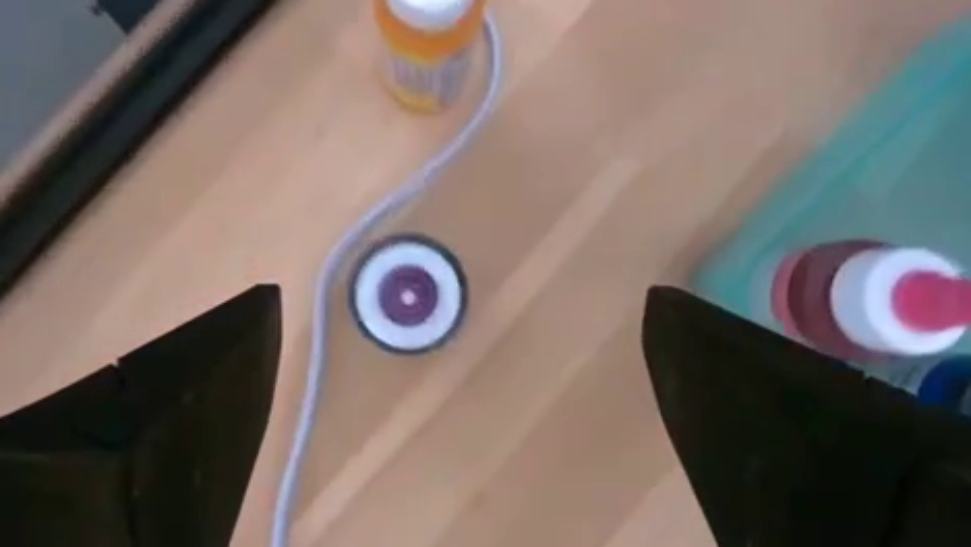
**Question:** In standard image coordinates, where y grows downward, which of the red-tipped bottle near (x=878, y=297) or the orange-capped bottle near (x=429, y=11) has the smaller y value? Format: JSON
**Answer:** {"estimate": "the orange-capped bottle"}

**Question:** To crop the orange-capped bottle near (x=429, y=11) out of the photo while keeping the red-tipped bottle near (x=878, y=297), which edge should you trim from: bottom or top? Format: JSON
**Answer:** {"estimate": "top"}

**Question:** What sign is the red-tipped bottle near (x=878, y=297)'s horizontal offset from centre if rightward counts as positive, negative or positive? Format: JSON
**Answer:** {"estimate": "positive"}

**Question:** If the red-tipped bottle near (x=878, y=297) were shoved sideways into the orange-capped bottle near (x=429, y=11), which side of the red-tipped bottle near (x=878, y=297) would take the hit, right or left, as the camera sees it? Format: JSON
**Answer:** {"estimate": "left"}

